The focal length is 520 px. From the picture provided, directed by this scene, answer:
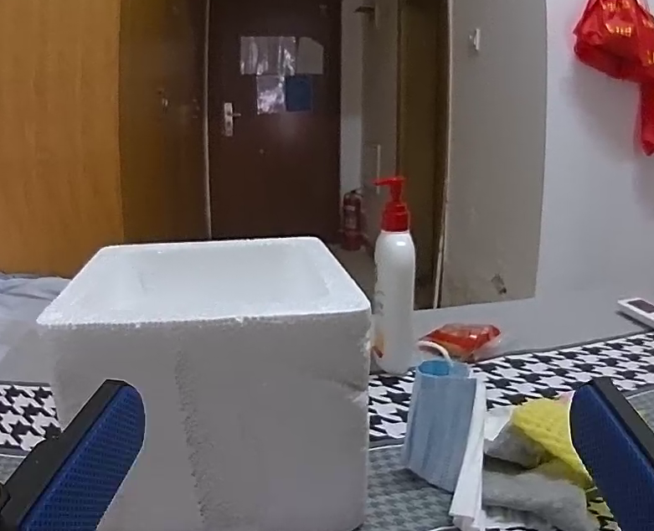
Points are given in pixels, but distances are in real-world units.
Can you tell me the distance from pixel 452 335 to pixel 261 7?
3702mm

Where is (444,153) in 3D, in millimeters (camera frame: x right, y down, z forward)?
(550, -523, 2343)

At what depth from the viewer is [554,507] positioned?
0.287 m

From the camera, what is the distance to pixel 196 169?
324.4cm

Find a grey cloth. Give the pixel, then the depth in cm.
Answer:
(537,496), 29.9 cm

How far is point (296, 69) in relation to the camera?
374.7cm

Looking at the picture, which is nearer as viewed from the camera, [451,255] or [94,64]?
[94,64]

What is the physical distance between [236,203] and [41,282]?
2638 millimetres

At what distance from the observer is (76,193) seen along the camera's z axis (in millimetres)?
1396

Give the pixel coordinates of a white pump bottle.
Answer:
(394, 295)

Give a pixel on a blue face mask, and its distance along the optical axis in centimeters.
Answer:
(440, 433), 34.3 centimeters

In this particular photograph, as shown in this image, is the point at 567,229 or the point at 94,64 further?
the point at 567,229

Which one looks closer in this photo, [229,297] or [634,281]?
[229,297]

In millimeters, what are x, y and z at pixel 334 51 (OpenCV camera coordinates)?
(46, -1648, 3747)

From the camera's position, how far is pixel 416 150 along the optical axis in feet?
9.593

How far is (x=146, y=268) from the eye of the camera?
0.392 metres

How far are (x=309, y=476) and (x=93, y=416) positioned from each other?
0.216 meters

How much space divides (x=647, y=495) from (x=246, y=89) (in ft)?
13.052

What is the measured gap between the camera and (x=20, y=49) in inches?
49.02

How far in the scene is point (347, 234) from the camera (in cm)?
393.9

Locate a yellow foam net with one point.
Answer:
[549,429]

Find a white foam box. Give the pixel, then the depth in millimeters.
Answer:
(210, 387), 259 millimeters
